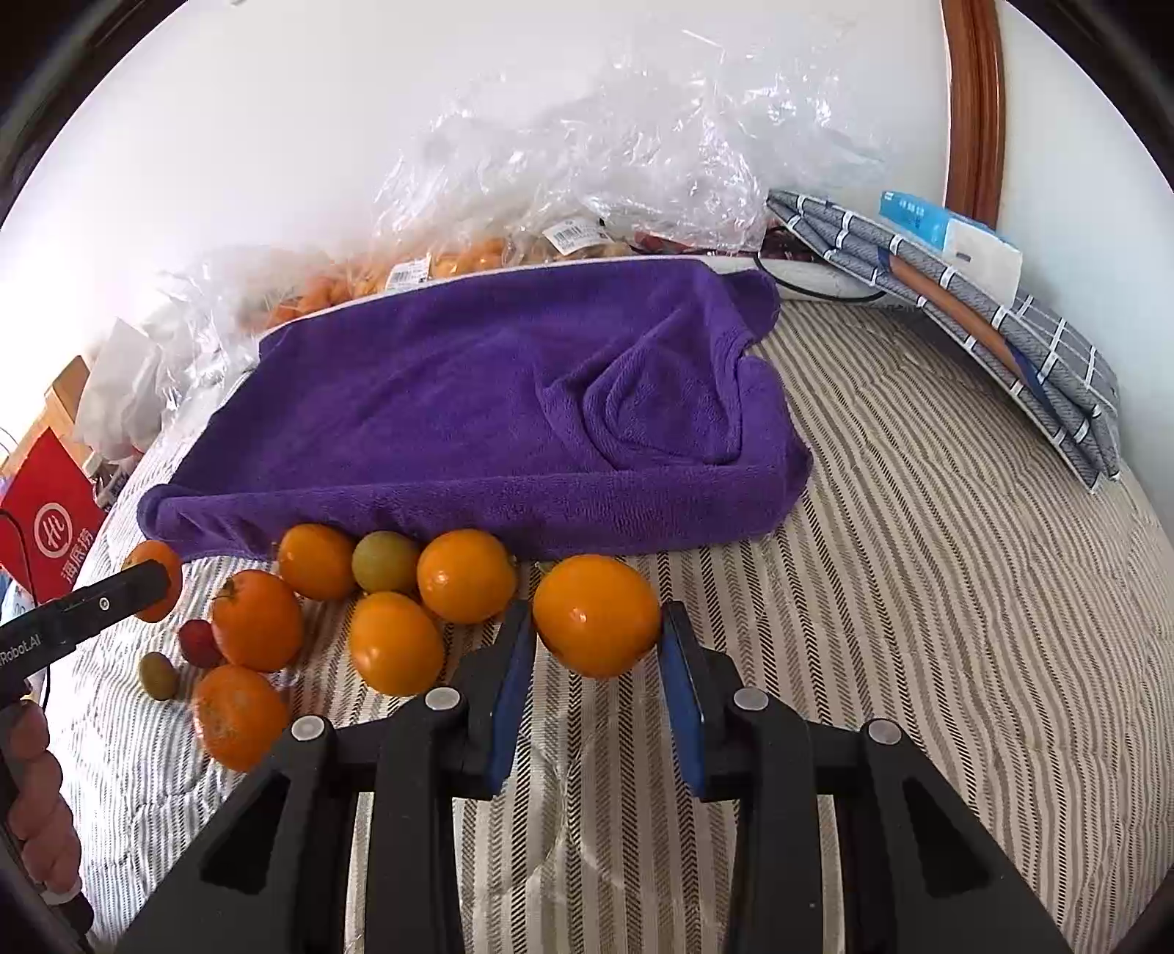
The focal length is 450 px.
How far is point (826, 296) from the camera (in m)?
0.262
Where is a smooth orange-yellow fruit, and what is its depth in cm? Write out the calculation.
Pixel: (596, 615)
Edges: (552, 653), (640, 574)
Apparent size = sqrt((640 - 552)^2 + (653 - 574)^2) = 118 px
Actual size ≈ 2.9 cm
Distance = focal length * actual size / apparent size = 450 * 2.9 / 118 = 11.1 cm
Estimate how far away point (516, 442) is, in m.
0.208
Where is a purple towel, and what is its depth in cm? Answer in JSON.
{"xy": [478, 410], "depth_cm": 22.8}
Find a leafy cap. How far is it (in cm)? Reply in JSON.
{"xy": [257, 621], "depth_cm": 12.8}
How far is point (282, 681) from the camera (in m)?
0.140
